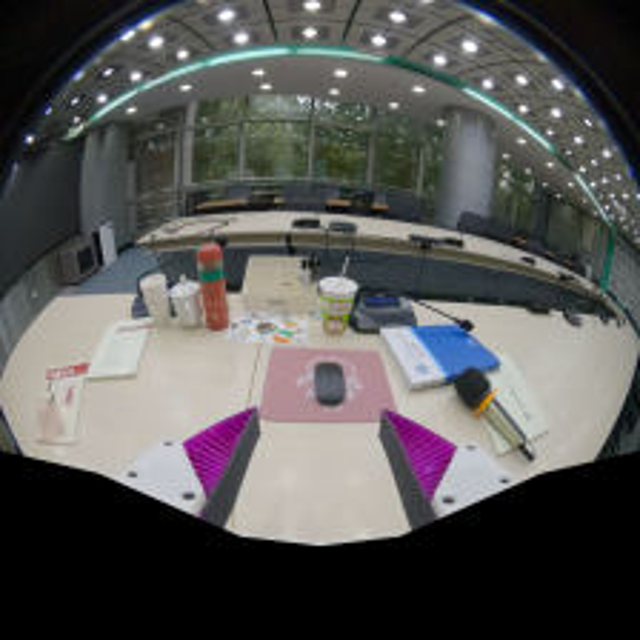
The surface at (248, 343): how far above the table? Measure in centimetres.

Its height is 0.0 cm.

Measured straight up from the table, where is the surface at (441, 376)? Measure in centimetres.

It's 2.8 cm up.

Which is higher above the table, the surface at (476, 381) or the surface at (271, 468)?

The surface at (476, 381) is higher.

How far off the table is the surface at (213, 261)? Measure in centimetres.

It's 19.0 cm up.

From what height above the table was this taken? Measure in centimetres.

It's 38.1 cm up.

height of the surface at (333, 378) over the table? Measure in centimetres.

Its height is 1.6 cm.

